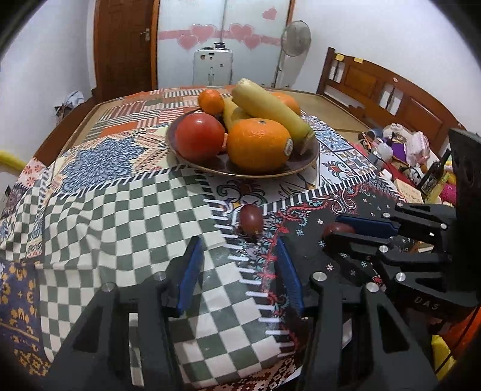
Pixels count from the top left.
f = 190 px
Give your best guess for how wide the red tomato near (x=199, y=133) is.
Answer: Approximately 0.045 m
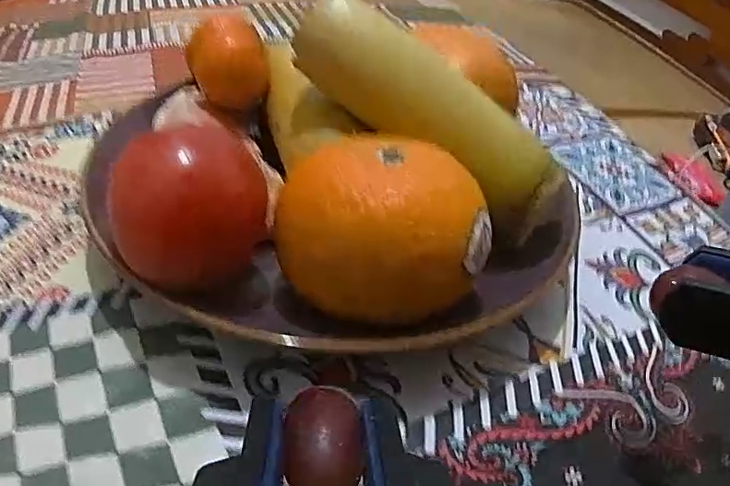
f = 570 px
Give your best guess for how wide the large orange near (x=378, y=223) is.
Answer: Approximately 0.058 m
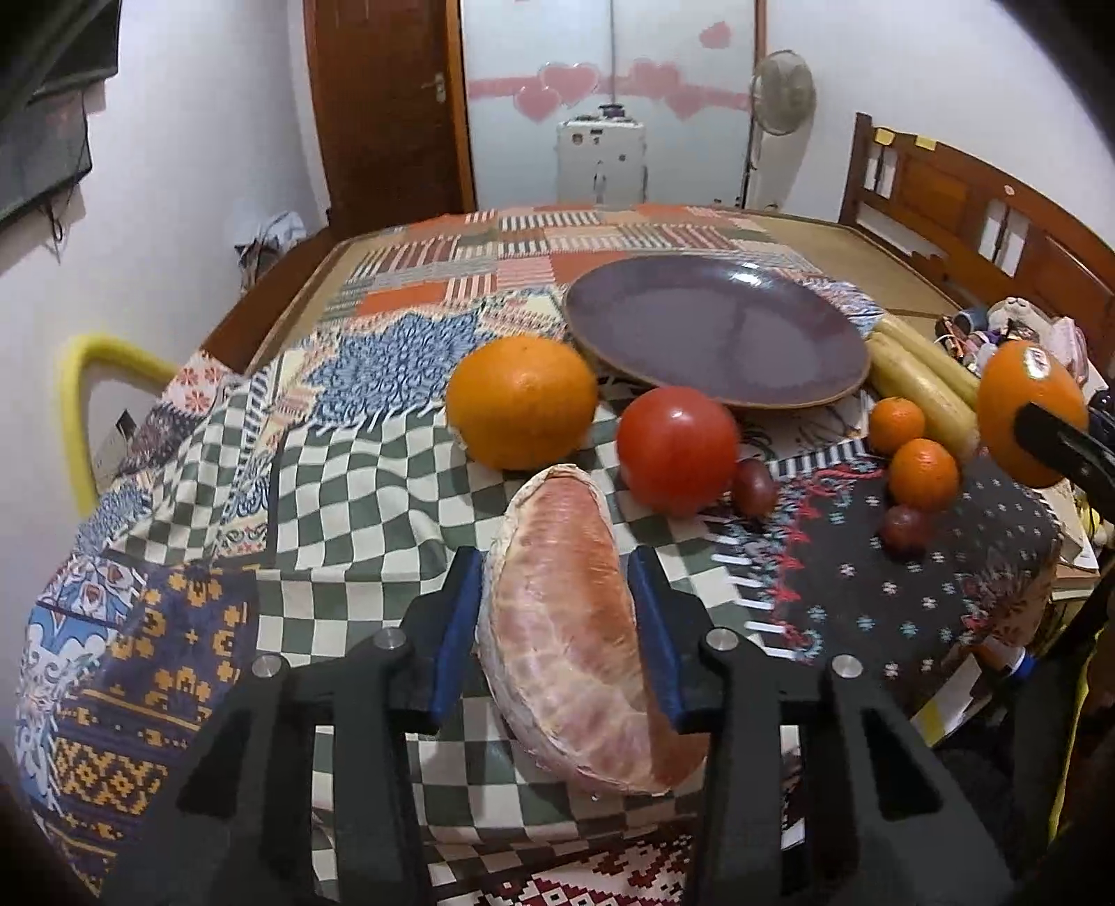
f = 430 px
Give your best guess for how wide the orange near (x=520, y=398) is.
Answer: Approximately 0.059 m
